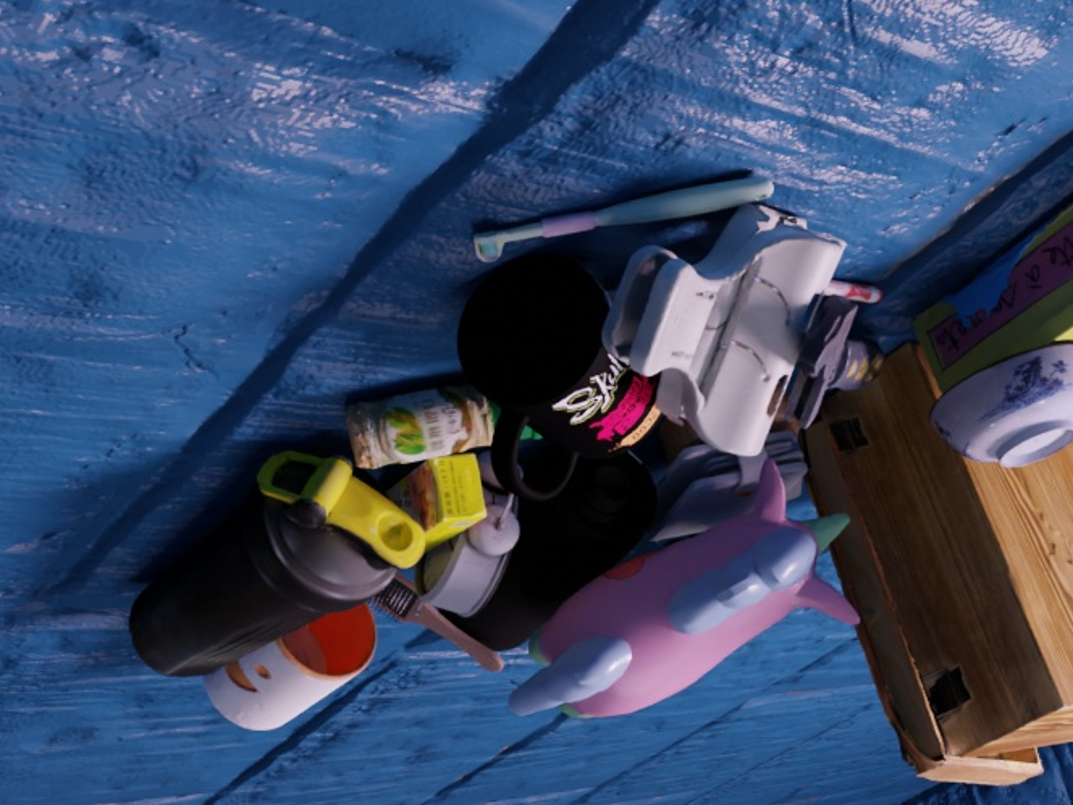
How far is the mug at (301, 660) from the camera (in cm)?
105.8
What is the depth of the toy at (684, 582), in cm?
95.8
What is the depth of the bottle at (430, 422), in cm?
85.3
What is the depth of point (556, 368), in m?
0.746
